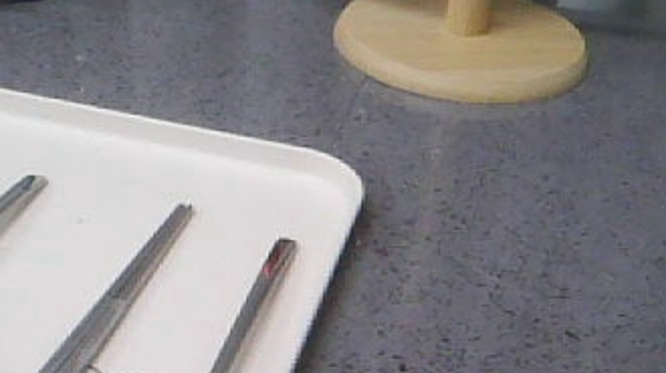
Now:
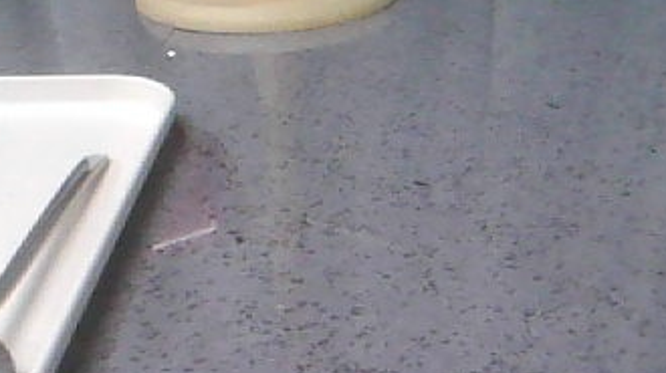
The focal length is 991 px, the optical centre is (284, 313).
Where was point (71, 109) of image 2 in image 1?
[267, 172]
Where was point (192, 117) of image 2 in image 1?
[374, 202]
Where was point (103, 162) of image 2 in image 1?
[294, 250]
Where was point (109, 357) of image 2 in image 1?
out of view
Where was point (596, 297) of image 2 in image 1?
out of view
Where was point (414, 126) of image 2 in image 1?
[576, 259]
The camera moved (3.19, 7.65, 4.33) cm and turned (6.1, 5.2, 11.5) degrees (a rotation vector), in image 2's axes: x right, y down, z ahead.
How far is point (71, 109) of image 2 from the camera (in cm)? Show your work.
Match in image 1: (267, 172)
Lens distortion: small
With the camera's turn undone = (267, 172) rotated by (-6.1, -5.2, -11.5) degrees = (160, 292)
Shift in y = 292 - 109 = 183 px
Pixels from centre = 292 - 313 = -21 px
Depth = (focal length · move down - pixels from centre · move ahead) / shift = (991 · 7.65 - (-21) · 4.33) / 183 = (7581.15 - (-90.93)) / 183 = 7672.08 / 183 = 41.9 cm
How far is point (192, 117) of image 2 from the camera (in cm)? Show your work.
Match in image 1: (374, 202)
Lens distortion: small
With the camera's turn undone = (374, 202) rotated by (-6.1, -5.2, -11.5) degrees = (271, 301)
Shift in y = 301 - 117 = 184 px
Pixels from centre = 301 - 313 = -12 px
Depth = (focal length · move down - pixels from centre · move ahead) / shift = (991 · 7.65 - (-12) · 4.33) / 184 = (7581.15 - (-51.96)) / 184 = 7633.11 / 184 = 41.5 cm
